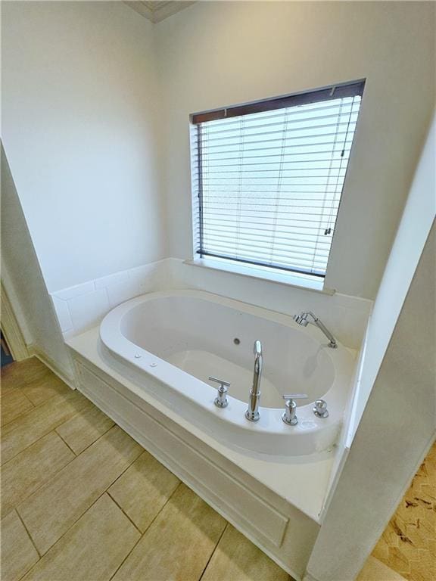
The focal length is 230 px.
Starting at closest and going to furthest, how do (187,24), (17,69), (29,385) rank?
(17,69) < (187,24) < (29,385)

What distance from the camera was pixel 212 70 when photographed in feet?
4.70

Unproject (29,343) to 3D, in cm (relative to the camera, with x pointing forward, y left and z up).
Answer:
(209, 172, -48)

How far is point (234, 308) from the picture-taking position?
1815 mm

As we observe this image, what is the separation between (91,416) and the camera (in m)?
1.57

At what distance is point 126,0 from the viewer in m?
1.37

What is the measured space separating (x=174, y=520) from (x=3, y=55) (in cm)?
233

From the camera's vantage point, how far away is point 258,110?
4.66ft

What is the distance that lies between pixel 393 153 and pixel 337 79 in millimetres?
463

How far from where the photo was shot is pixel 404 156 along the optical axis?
1.10m

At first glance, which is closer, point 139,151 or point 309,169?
point 309,169

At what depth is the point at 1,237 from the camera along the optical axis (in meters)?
1.59

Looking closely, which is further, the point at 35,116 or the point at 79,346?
the point at 79,346

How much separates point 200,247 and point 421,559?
216 cm

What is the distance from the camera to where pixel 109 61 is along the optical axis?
4.66 ft

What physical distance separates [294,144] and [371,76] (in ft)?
1.41

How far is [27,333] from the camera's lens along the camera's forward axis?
6.77 ft

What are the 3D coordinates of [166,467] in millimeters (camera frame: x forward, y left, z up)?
(1280, 290, -993)

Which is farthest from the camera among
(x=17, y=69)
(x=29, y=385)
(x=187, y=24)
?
(x=29, y=385)

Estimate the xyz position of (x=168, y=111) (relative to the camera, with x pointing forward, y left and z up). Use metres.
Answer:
(1.72, 0.37, 1.34)

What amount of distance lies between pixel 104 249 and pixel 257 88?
143cm

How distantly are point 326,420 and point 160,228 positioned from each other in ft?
5.94

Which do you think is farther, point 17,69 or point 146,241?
point 146,241
